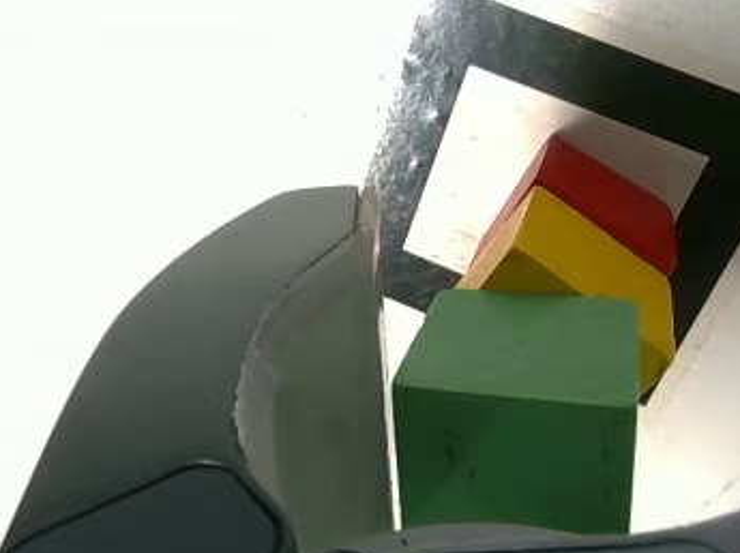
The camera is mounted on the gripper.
Q: Say which is more distant from the camera: the green cube at (520, 406) or point (69, 52).
A: point (69, 52)
Q: What's the spatial distance between point (726, 391) and the green cube at (520, 406) in centimetres?
A: 14.6 centimeters
Q: How big is the depth gap between point (58, 118) and point (318, 33) in centimetres?
A: 3.7 centimeters
